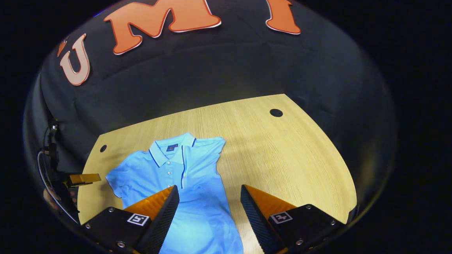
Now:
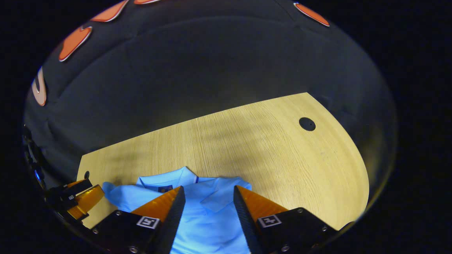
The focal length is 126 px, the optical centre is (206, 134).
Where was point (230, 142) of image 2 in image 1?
[218, 120]
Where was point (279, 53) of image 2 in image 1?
[252, 65]
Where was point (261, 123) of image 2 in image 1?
[240, 111]
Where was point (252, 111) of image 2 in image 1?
[236, 104]
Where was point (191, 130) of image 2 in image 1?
[194, 114]
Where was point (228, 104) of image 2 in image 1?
[220, 99]
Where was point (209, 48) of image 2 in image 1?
[208, 64]
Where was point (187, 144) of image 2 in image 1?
[191, 121]
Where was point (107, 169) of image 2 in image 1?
[128, 139]
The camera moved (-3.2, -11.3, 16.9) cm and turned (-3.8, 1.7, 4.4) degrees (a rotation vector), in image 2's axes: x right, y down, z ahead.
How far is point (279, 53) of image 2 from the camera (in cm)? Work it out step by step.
In image 1: (252, 65)
Lens distortion: too large to triangulate
Depth by eye ≈ 19.3 cm
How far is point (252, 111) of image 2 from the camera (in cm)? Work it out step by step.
In image 1: (236, 104)
Lens distortion: too large to triangulate
Depth by eye ≈ 34.1 cm
